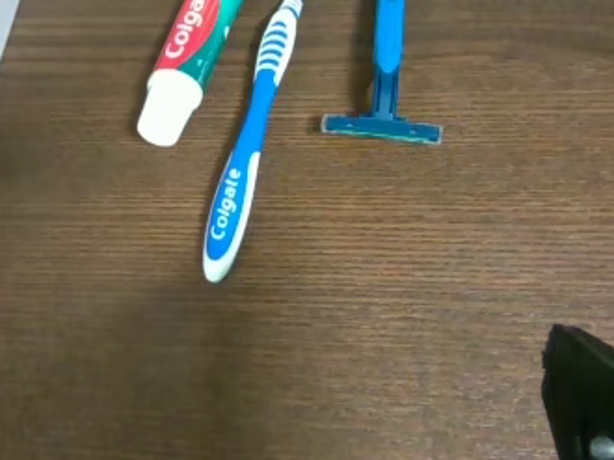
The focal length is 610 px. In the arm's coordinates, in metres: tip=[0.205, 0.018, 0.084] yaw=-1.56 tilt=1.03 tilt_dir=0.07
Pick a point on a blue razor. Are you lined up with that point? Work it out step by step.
Blue razor: at (380, 125)
Going straight down, the gripper lands at: (253, 450)
Gap right in the picture: about 0.050 m
Gap up in the picture: about 0.107 m
Picture right, in the arm's axes = (cos(yaw), sin(yaw)) = (cos(-1.56), sin(-1.56)) = (0.011, -1.000)
Picture up, in the arm's axes = (-sin(yaw), cos(yaw)) = (1.000, 0.011)
Move = gap right * picture right + gap up * picture up = 0.050 * (0.011, -1.000) + 0.107 * (1.000, 0.011) = (0.108, -0.049) m
New position = tip + move = (0.205, 0.018) + (0.108, -0.049) = (0.313, -0.031) m
Distance to move = sqrt(0.108^2 + (-0.049)^2) = 0.119 m
Lined up (within 0.02 m)? 0.119 >= 0.02, so no
